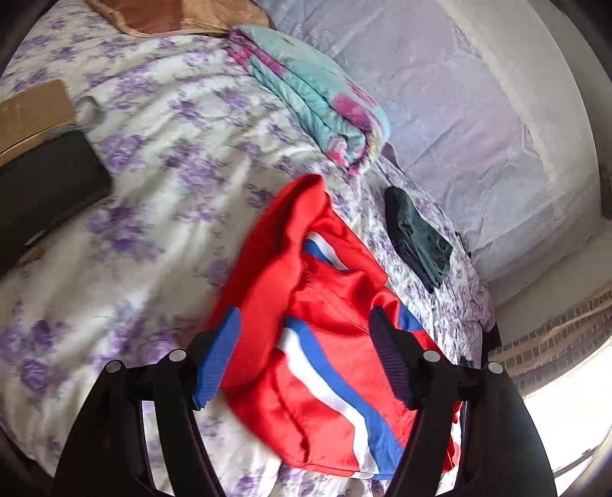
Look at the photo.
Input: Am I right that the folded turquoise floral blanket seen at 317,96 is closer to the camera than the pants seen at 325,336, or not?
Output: No
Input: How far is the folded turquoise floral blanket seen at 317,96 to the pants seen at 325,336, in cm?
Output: Around 42.7cm, point to point.
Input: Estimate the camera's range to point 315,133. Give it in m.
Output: 0.416m from the camera.
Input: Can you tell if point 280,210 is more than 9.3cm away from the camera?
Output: Yes
